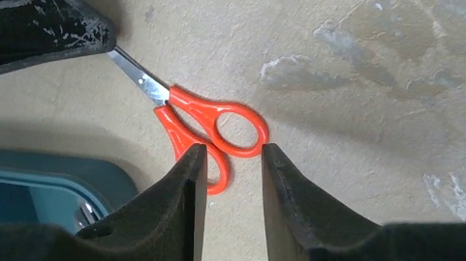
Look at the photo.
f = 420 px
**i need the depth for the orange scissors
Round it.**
18 cm.

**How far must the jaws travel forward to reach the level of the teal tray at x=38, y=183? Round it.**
1 cm.

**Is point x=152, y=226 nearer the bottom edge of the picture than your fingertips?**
Yes.

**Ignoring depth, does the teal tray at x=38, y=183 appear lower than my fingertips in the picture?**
Yes.

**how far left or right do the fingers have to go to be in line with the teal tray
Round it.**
Left 9 cm.

